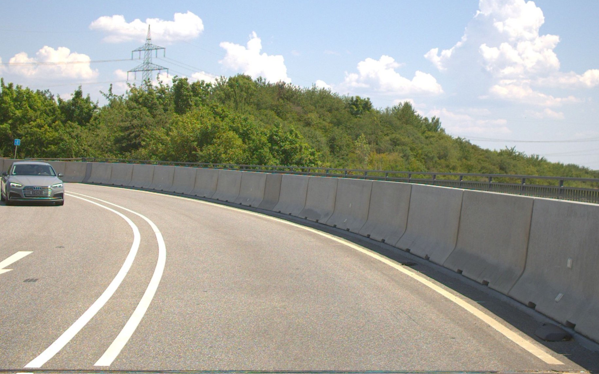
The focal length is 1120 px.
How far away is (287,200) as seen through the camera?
33618 millimetres

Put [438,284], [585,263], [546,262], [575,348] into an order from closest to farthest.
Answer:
[575,348]
[585,263]
[546,262]
[438,284]

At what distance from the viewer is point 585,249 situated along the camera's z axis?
10808 mm

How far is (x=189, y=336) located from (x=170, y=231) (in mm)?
14678

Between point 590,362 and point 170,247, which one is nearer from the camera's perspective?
point 590,362

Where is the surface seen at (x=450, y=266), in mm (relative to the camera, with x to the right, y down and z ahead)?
(2194, 1145, 16277)

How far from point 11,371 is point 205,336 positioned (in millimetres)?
2158

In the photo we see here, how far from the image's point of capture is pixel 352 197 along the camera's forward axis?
84.7 ft

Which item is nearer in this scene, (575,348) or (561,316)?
(575,348)

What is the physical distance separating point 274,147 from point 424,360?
53235 millimetres

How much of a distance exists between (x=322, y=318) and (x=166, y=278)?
413 centimetres

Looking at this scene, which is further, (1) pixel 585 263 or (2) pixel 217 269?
(2) pixel 217 269

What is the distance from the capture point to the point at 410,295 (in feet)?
44.6

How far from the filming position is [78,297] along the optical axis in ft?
42.2

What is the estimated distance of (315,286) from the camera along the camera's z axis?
47.0 feet

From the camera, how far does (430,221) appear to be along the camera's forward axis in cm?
1855

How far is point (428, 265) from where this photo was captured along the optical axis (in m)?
17.4

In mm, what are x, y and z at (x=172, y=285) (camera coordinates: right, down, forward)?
(-1601, 1234, 14148)

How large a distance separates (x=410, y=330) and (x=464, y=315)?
1.26 meters

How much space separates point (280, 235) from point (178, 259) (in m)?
6.46

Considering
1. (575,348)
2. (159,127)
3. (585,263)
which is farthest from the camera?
(159,127)

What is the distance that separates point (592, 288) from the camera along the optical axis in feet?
34.3

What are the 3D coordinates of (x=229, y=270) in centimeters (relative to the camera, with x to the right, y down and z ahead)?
(-101, 120, 1618)
